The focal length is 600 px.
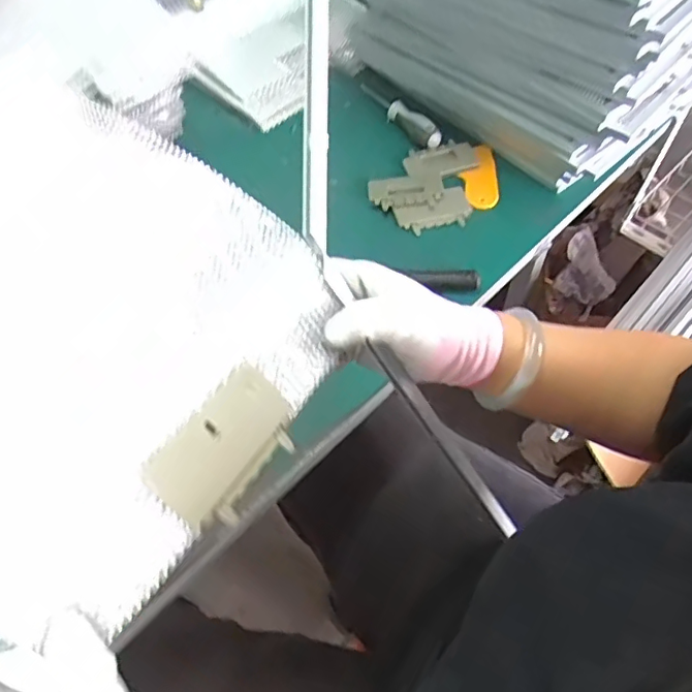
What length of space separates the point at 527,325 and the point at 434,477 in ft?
0.772

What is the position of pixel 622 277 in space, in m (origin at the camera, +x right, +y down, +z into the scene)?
(0.605, -0.150, 1.305)

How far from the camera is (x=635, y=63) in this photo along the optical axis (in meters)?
0.500

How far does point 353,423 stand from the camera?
0.529m

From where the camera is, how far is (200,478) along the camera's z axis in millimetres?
313

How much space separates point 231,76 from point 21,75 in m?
0.603

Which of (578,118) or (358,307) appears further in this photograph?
(578,118)

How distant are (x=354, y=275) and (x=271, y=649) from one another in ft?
1.463

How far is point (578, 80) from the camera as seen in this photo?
1.809 feet

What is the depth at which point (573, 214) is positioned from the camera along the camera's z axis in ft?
2.216

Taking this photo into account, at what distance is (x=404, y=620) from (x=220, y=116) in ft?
2.169

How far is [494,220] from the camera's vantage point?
26.79 inches

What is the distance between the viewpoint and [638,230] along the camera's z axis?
0.884m

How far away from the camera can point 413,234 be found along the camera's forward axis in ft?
2.163

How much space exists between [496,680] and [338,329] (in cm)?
20.2

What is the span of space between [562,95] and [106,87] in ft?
1.496

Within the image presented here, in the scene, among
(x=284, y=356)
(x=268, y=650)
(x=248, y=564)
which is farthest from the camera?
(x=248, y=564)

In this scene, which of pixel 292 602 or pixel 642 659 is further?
pixel 292 602

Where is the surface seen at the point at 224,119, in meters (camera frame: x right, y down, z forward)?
(-0.160, -0.299, 0.787)

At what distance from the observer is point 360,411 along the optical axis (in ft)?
1.701

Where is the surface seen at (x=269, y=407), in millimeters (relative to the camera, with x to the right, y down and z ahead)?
(-44, 35, 341)

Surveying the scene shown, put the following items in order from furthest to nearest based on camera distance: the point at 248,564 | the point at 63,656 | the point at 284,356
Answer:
the point at 248,564, the point at 284,356, the point at 63,656

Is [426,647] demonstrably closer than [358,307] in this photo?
No
